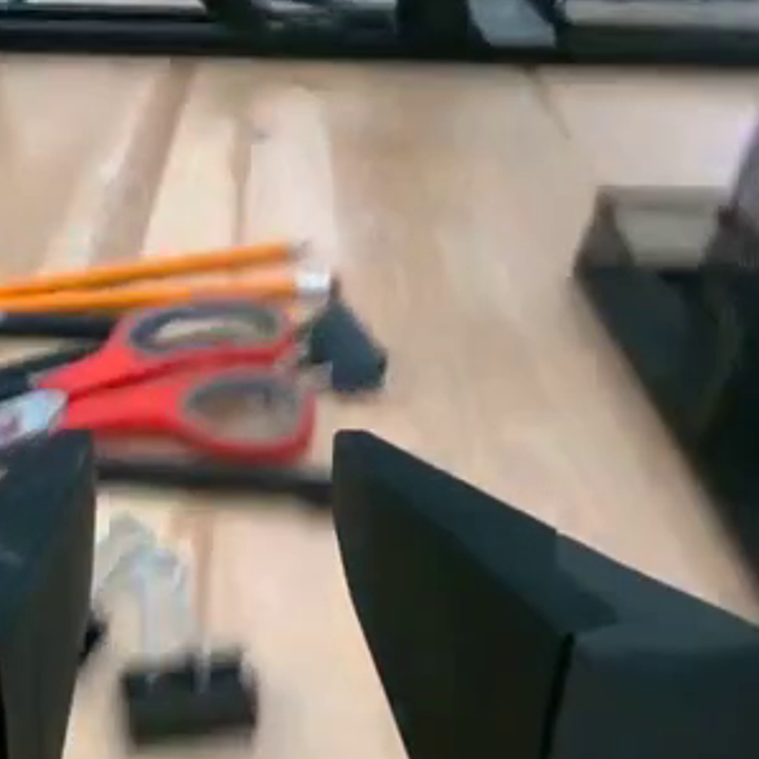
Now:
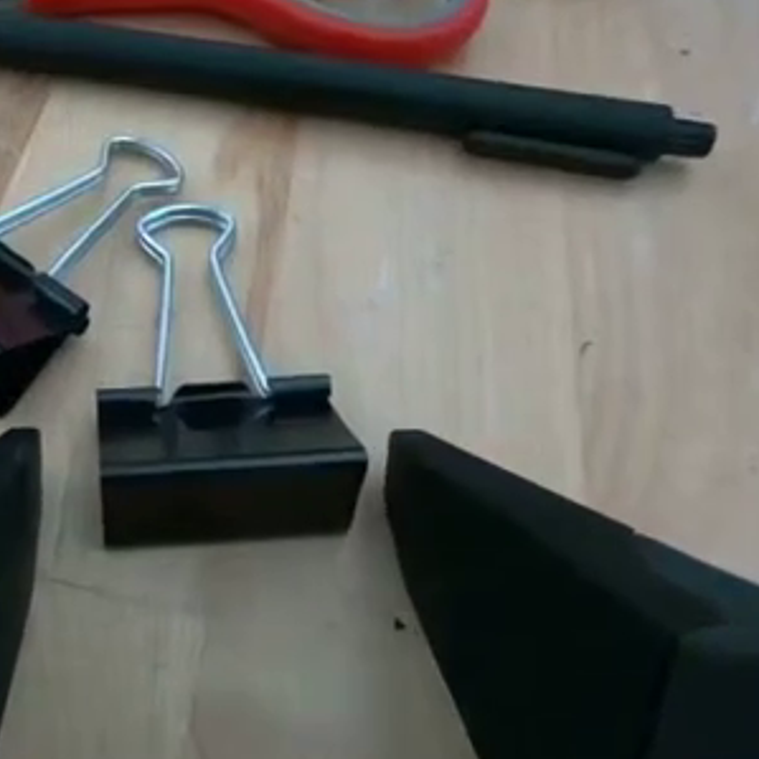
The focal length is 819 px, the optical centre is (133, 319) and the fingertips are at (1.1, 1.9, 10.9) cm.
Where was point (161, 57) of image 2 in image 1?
[135, 466]
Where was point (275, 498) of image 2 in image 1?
[218, 722]
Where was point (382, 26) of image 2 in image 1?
[256, 440]
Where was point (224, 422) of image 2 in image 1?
[186, 683]
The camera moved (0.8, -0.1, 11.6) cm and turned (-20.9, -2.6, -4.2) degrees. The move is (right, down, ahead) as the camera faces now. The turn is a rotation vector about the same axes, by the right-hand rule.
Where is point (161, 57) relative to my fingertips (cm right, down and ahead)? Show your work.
In image 1: (135, 466)
Lens distortion: small
With the camera's turn undone = (135, 466) rotated by (20.9, 2.6, 4.2) degrees = (173, 165)
Disparity in y = 165 - 57 = 108 px
Pixels from centre = 165 - 319 = -154 px
Depth = (focal length · move down - pixels from centre · move ahead) / disparity = (819 · (-0.1) - (-154) · 11.6) / 108 = (-81.9 - (-1786.4)) / 108 = 1704.5 / 108 = 15.8 cm
Right of the camera = (x - centre x) · depth / focal length = (161 - 133) · 15.8 / 819 = 0.5 cm
Down from the camera = (y - centre y) · depth / focal length = (57 - 319) · 15.8 / 819 = -5.1 cm
From the fingertips = (right, down, depth) - fingertips = (0.5, -5.1, 15.8) - (1.1, 1.9, 10.9) = (-0.6, -7.0, 4.9) cm
Between the fingers? no
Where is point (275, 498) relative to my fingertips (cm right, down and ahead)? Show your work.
In image 1: (218, 722)
Lens distortion: too large to triangulate
Depth ≈ 10.2 cm
Right of the camera = (x - centre x) · depth / focal length = (275 - 133) · 10.2 / 819 = 1.8 cm
Down from the camera = (y - centre y) · depth / focal length = (498 - 319) · 10.2 / 819 = 2.2 cm
From the fingertips = (right, down, depth) - fingertips = (1.8, 2.2, 10.2) - (1.1, 1.9, 10.9) = (0.7, 0.3, -0.7) cm
Between the fingers? yes
